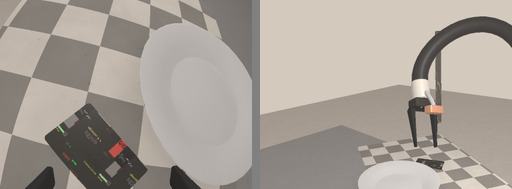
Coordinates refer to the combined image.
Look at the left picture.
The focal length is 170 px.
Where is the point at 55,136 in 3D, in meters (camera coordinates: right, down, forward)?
(-0.061, 0.037, 0.138)

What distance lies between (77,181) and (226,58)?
0.873 ft

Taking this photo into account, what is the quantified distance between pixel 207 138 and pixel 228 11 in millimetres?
377

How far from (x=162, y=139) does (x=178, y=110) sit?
0.174 ft

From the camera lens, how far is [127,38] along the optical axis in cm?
20.7

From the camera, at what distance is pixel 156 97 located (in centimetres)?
16.7

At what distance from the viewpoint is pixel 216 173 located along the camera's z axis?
0.511ft

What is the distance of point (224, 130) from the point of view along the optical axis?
199mm

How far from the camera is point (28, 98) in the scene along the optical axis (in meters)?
0.143

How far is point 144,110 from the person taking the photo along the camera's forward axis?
176 millimetres

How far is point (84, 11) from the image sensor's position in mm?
205

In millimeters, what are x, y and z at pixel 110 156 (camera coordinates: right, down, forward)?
(-13, 55, 147)

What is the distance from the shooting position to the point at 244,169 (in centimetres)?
16.6

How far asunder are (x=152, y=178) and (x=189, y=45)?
0.586 ft
